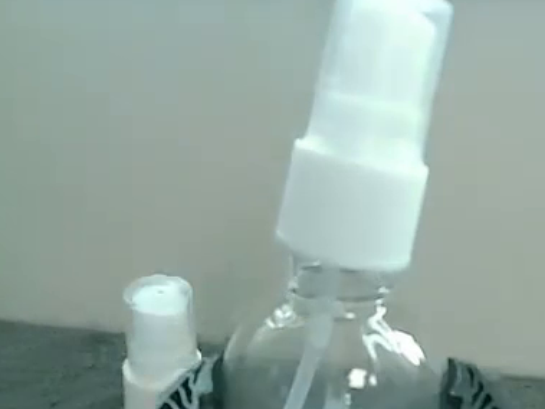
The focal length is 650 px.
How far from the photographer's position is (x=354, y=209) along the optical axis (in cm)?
10.1

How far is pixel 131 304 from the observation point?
176mm

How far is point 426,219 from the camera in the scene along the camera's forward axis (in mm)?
329

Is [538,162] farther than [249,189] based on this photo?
No

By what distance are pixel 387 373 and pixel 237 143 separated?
24.4 cm

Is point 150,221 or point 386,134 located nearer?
point 386,134

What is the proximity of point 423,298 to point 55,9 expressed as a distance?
23.8cm

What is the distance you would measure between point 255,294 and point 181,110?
0.111m

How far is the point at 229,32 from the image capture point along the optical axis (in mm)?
322

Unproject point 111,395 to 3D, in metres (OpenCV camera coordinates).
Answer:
(-0.087, 0.104, 0.361)

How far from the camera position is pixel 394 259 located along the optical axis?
0.106m

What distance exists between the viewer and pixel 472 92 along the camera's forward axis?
0.975 ft

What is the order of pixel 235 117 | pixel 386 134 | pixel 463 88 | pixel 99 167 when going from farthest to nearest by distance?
pixel 99 167, pixel 235 117, pixel 463 88, pixel 386 134

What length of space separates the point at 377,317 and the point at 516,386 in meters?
0.262

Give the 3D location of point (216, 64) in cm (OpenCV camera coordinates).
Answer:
(-2.7, -6.8, 33.0)

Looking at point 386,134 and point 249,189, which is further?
point 249,189

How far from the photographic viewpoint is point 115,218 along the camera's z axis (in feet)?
1.265

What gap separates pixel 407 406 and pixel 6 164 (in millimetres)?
335

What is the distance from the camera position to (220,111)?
1.114 ft

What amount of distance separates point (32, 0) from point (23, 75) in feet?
0.131

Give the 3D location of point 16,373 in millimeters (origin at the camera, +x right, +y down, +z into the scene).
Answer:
(-145, 97, 386)

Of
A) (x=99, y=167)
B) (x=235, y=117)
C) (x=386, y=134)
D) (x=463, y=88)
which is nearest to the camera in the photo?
(x=386, y=134)

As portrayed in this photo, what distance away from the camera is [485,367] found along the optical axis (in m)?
0.351
